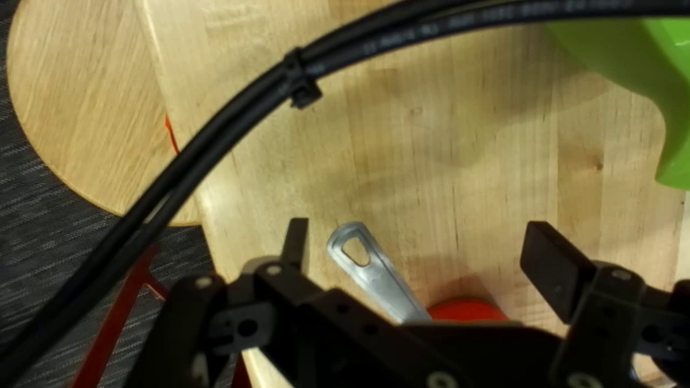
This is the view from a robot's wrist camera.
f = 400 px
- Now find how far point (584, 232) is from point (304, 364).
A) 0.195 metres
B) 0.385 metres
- A)
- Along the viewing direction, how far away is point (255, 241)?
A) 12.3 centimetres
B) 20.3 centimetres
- B)
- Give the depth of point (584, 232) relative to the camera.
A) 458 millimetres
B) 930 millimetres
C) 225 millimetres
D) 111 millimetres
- C)
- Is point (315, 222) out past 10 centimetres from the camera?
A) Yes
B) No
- A)
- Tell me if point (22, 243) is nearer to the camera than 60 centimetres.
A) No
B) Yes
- A)
